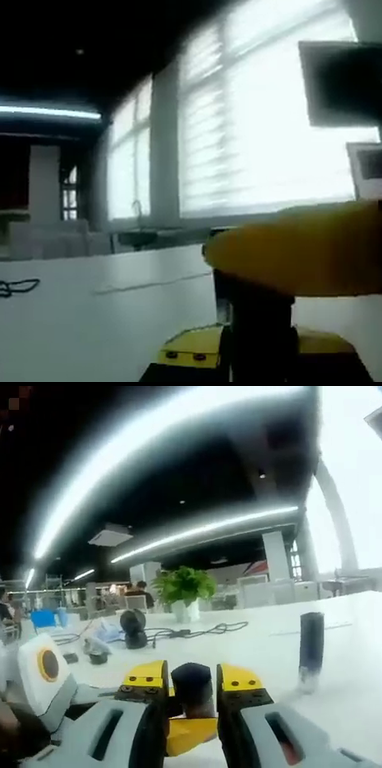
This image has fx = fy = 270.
Depth difference? the point at [199, 286] vs. the dark bottle @ [260, 355]. Use feet. 1.5 feet.
Does the point at [16, 197] or the point at [203, 154] sit farther from the camera? The point at [16, 197].
For the log: distance between the dark bottle @ [260, 355] and the point at [203, 226]? Use feet. 6.7 feet.
Say whether the point at [203, 226] sits closer to the lens than the point at [108, 227] does. Yes.
From the camera, how far is the point at [183, 103]? Use feet. 8.0 feet.
